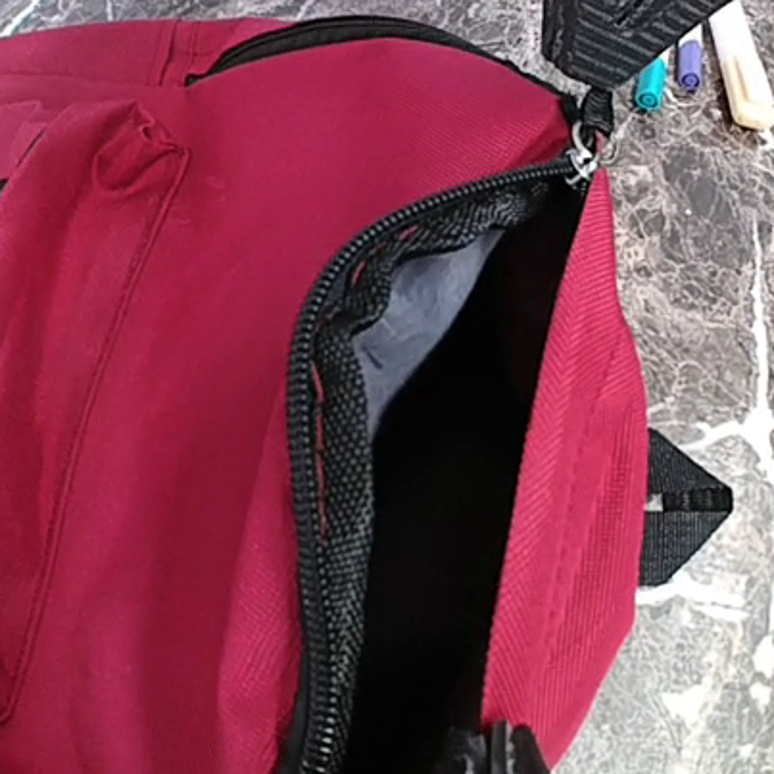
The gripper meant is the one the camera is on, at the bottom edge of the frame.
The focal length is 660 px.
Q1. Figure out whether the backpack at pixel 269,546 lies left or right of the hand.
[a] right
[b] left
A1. [b]

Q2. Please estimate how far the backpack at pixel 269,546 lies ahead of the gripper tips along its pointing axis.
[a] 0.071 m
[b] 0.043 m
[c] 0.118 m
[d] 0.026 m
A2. [d]

